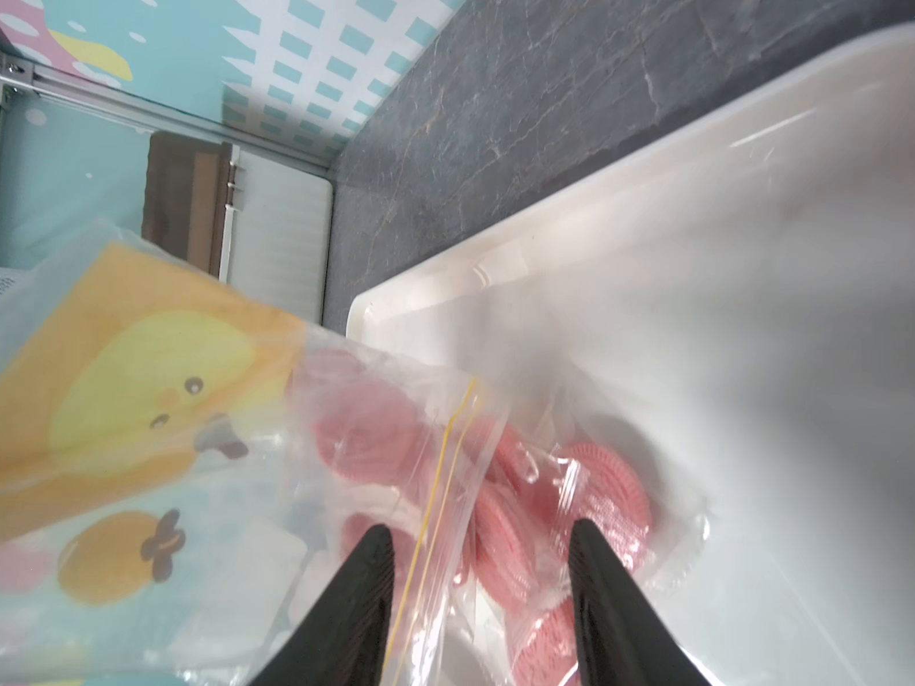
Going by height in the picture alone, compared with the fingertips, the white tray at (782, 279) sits higher.
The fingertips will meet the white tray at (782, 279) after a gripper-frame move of 3.4 inches to the right, 2.1 inches up and 1.6 inches forward.
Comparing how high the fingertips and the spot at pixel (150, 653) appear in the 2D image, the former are higher.
